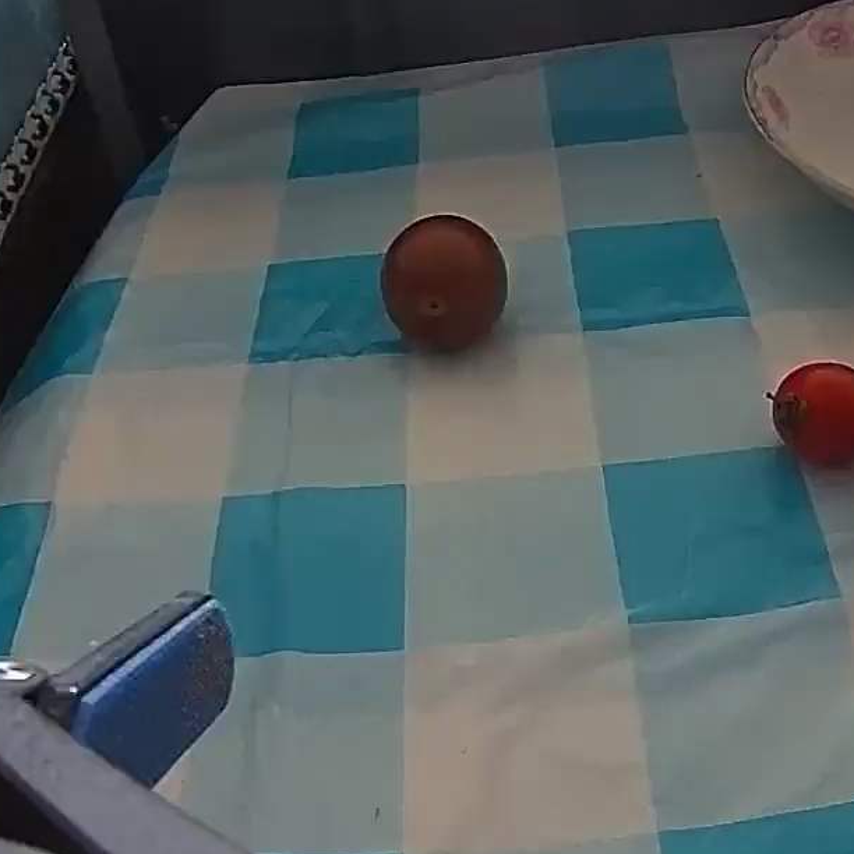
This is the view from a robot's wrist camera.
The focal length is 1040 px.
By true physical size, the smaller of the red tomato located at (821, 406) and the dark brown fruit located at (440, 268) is the red tomato.
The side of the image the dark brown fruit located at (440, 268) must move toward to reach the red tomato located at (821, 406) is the right.
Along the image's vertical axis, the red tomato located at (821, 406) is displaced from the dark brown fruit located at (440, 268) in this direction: down.
